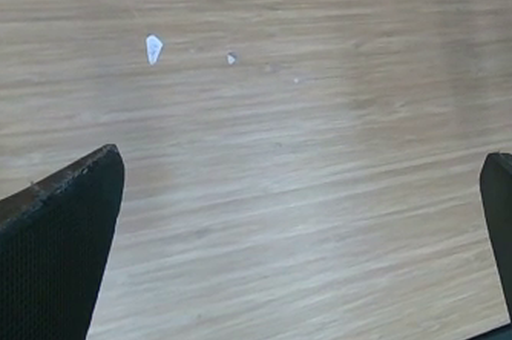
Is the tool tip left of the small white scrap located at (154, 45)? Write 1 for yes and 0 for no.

0

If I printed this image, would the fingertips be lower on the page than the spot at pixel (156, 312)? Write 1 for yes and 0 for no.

0

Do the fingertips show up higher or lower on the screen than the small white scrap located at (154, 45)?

lower

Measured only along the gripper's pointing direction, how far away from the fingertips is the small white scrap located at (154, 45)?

~6.2 inches

